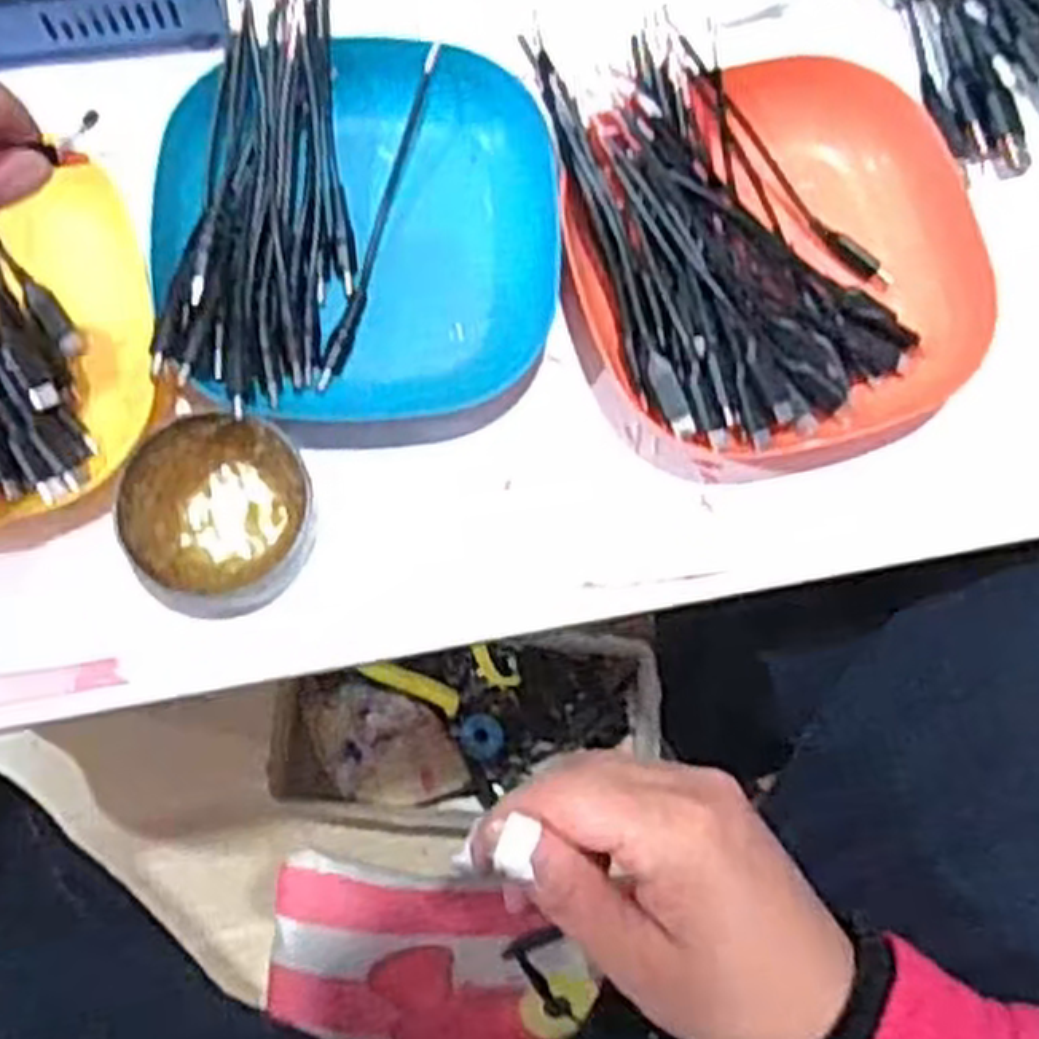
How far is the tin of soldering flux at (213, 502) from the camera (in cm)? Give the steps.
Edges: (211, 410), (211, 618)
Actual span ≈ 7.0 cm
Span in pixels = 618 − 410 = 208 px
Focal length ≈ 1210 px
Depth = focal length × actual span / span in pixels = 1210 × 7.0 / 208 = 40.7 cm
